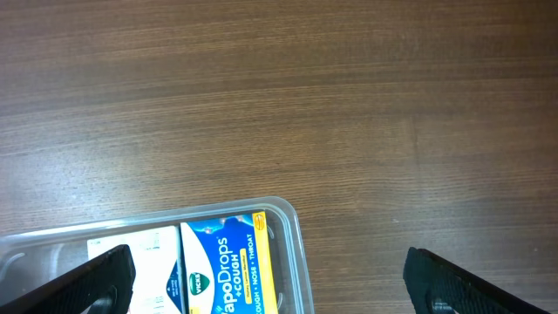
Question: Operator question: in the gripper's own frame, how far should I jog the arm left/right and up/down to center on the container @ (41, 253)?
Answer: Left by 24.6 centimetres; down by 14.2 centimetres.

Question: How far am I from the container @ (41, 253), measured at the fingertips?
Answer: 32.1 centimetres.

